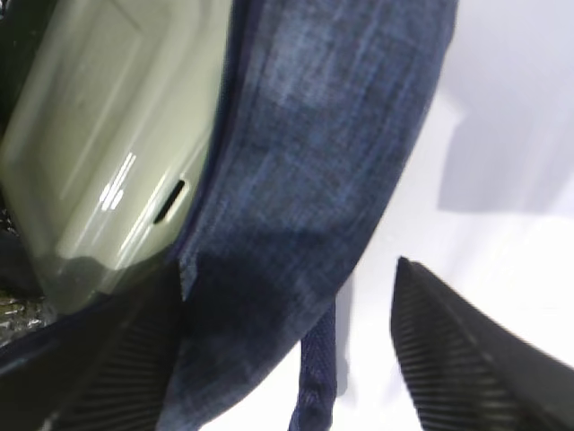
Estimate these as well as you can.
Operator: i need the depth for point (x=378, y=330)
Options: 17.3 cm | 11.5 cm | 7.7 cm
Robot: 17.3 cm
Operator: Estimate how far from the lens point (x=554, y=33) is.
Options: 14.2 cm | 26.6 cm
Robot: 14.2 cm
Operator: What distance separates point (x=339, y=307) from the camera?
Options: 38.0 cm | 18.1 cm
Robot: 18.1 cm
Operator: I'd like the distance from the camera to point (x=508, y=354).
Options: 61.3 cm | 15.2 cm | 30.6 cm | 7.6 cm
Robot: 7.6 cm
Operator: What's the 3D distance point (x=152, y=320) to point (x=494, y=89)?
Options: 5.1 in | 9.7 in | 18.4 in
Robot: 5.1 in
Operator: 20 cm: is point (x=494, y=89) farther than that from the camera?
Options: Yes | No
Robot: No
